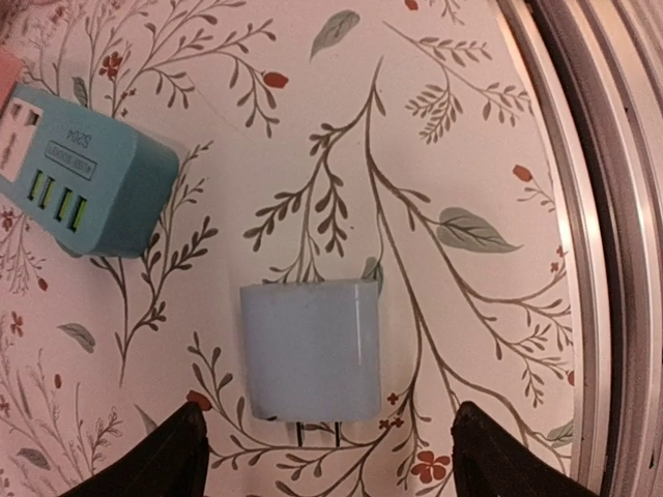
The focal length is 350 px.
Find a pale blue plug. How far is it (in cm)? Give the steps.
Position in the image: (309, 351)
Opposite edges: (242, 347), (379, 342)
Size in pixels = √((379 - 242)² + (347 - 342)²) = 137 px
Actual size ≈ 4.2 cm
Distance from the camera = focal length × actual size / size in pixels = 350 × 4.2 / 137 = 10.7 cm
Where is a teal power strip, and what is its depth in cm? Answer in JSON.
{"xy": [88, 181], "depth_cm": 10.3}
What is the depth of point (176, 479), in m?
0.073
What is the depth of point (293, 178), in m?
0.128
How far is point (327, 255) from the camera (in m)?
0.125
